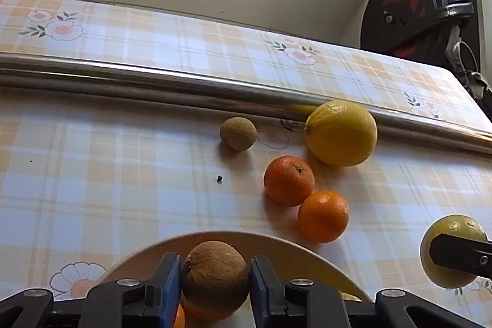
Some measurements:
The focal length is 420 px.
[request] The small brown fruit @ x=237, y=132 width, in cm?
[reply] Roughly 2.9 centimeters.
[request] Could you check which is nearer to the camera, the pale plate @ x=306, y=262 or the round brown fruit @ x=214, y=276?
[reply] It looks like the round brown fruit is nearer.
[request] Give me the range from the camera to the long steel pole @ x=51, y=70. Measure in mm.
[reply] Estimated at 310 millimeters.
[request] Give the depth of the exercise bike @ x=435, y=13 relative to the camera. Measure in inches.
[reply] I'd say 41.3 inches.
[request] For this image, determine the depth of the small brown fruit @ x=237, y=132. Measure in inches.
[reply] The depth is 12.8 inches.
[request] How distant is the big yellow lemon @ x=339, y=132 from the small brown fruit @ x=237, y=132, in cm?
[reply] Estimated: 8.3 centimeters.
